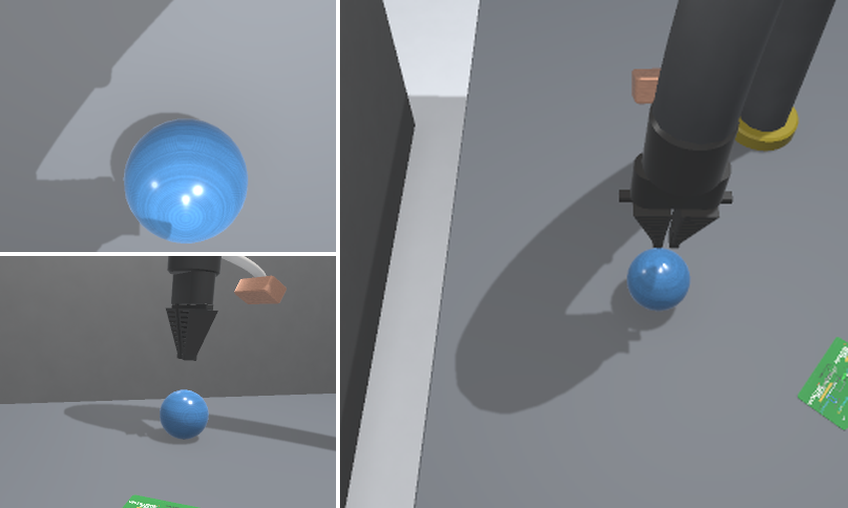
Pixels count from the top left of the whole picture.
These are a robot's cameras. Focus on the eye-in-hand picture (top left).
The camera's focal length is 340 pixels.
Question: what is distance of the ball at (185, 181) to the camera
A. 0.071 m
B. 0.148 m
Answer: B.

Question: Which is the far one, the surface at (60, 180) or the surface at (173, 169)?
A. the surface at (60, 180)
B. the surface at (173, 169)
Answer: A.

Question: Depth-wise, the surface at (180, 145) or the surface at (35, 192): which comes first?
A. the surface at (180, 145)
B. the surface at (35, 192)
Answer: A.

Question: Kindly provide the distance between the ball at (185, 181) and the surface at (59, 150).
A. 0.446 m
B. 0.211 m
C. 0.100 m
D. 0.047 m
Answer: C.

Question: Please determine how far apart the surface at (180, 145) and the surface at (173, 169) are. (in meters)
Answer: 0.012 m

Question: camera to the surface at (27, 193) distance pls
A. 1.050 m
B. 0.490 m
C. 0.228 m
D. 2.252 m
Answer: C.

